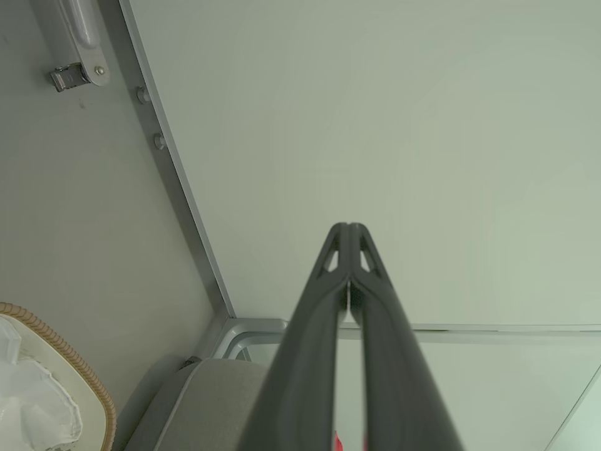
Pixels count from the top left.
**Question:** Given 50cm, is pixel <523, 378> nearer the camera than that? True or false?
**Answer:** False

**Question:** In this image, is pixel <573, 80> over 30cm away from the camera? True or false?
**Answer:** True

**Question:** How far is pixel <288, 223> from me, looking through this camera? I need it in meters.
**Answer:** 0.695m

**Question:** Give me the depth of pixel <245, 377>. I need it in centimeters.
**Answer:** 62.9cm

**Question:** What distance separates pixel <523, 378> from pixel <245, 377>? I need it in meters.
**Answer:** 0.759m

